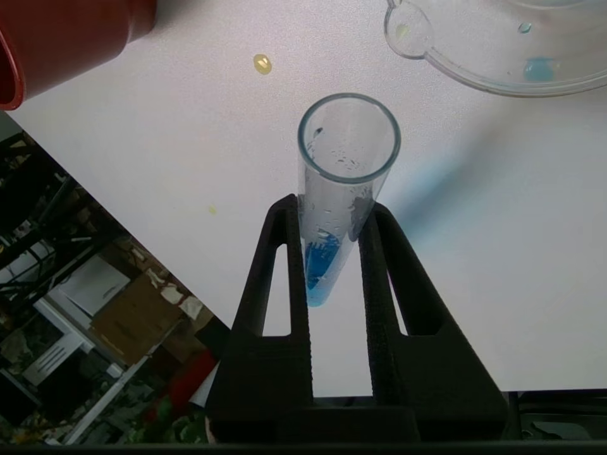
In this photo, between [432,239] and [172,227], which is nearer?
[432,239]

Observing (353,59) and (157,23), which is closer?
(353,59)

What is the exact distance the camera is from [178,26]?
0.228 m

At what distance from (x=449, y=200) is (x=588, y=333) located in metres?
0.102

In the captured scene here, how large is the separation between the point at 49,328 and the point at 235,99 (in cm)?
279.4

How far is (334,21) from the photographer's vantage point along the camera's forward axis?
0.593 ft

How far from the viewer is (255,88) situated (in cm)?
22.7

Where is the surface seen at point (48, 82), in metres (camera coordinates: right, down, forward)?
(-0.121, -0.069, 0.189)

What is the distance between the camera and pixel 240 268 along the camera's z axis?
36.0 cm

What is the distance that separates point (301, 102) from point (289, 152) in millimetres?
35

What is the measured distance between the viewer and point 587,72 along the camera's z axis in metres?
0.116

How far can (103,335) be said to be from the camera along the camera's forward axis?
2173 millimetres

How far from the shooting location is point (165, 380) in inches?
113.88

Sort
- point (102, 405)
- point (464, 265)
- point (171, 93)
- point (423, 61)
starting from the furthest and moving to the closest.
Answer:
1. point (102, 405)
2. point (171, 93)
3. point (464, 265)
4. point (423, 61)

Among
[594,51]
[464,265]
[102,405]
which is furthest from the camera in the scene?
[102,405]

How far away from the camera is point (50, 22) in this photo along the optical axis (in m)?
0.169

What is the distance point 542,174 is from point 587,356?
0.116 meters

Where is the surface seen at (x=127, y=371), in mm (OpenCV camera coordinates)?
(-1041, 853, 2383)

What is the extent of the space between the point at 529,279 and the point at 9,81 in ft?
0.942

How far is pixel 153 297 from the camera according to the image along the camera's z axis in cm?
235.6

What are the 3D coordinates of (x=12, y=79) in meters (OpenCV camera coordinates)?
(-0.151, -0.077, 0.206)

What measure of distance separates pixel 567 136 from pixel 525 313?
0.351 feet
